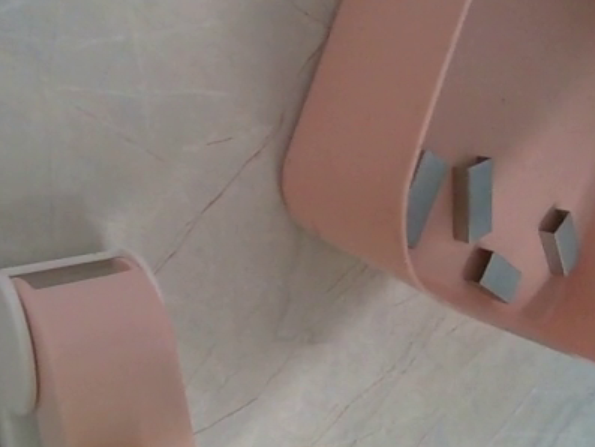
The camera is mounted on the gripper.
depth from camera for the stapler at pixel (101, 375)
[mm] Tell me briefly. 88 mm, roughly.
Does pixel (212, 74) sit beyond the 300 mm mark from the camera? no
Estimate the distance between the camera and pixel (32, 219). [mm] Tell me briefly. The camera is 110 mm from pixel (32, 219).
Which one is closer up, pixel (134, 59) or pixel (125, 375)? Tell me briefly. Should be pixel (125, 375).
is pixel (327, 159) behind pixel (294, 330) depth-wise no
How far is it from the stapler at pixel (101, 375) over to the tray at pixel (378, 90), in mm? Tell me briefly. Straight line: 79 mm.
